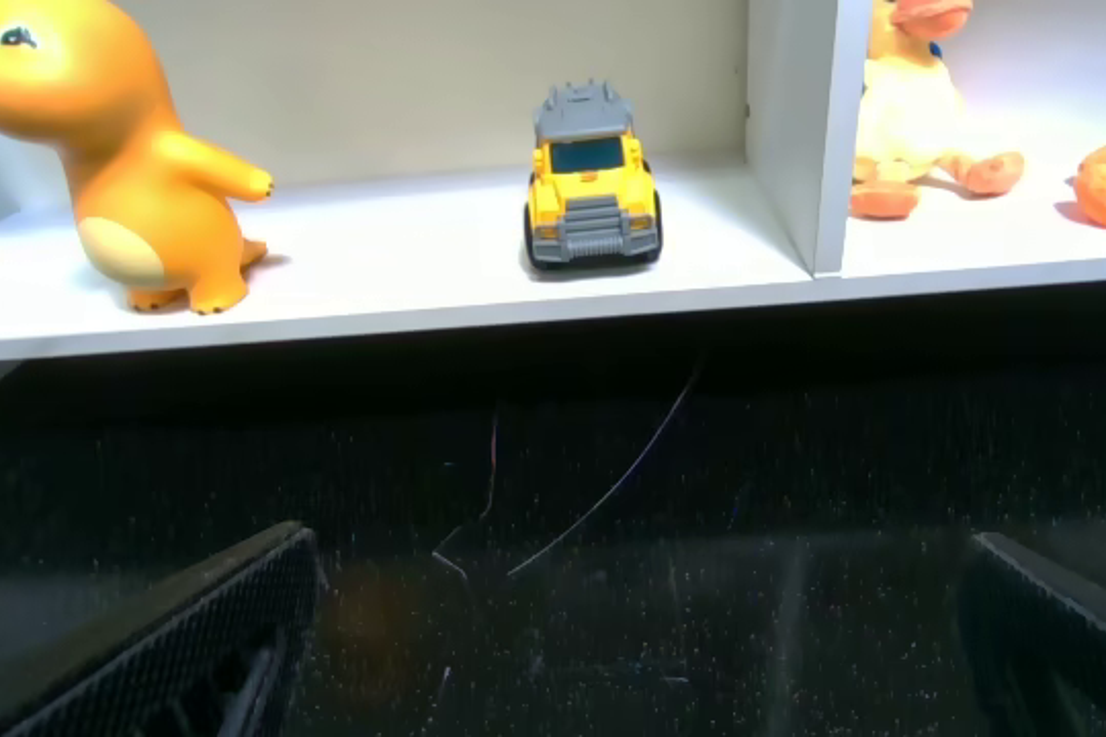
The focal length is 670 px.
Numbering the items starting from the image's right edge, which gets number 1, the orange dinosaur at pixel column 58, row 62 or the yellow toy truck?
the yellow toy truck
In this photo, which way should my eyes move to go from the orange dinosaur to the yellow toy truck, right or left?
right
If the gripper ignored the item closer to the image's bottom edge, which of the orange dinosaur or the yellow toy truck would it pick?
the orange dinosaur
